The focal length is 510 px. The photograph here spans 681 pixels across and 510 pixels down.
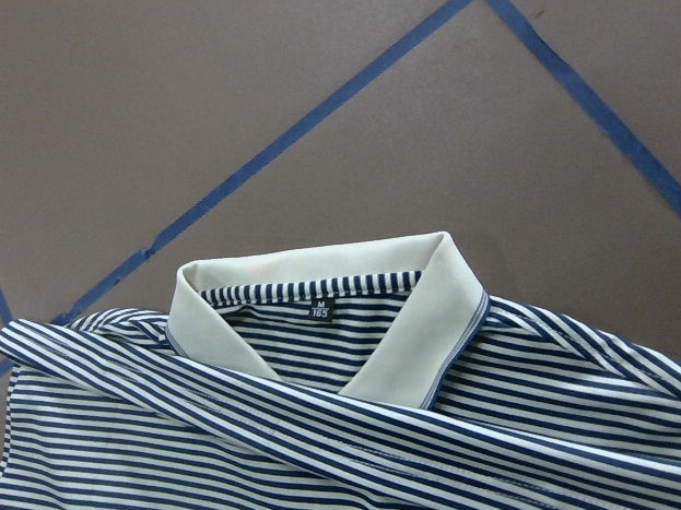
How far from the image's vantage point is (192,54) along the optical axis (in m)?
0.35

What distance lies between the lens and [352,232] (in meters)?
0.29

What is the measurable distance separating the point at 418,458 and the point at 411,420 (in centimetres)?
1.8

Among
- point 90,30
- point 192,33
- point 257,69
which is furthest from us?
point 90,30

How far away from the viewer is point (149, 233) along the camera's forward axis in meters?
0.34

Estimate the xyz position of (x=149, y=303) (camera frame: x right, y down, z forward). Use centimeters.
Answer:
(-12.5, 3.2, 33.2)

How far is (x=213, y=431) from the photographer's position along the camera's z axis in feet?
0.91

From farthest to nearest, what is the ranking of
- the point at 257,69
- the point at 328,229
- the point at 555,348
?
the point at 257,69, the point at 328,229, the point at 555,348

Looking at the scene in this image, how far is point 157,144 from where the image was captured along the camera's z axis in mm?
350

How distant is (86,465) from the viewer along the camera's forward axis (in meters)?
0.31

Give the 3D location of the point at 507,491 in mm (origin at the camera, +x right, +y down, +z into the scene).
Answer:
(77, 109, 231)

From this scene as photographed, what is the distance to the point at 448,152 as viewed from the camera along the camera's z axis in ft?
0.93

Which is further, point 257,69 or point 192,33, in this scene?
point 192,33

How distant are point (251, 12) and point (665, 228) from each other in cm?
28.3

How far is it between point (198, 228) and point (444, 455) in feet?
0.66

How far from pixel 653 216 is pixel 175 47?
0.32 m

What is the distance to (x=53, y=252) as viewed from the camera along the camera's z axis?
36.4 cm

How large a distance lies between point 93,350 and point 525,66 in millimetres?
303

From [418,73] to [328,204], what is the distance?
0.304ft

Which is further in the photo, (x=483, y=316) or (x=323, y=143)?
(x=323, y=143)

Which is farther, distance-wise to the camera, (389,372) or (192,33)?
(192,33)

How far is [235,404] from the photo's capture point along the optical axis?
0.28 m

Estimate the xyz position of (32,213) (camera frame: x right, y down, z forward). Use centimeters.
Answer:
(-23.1, -3.1, 37.9)
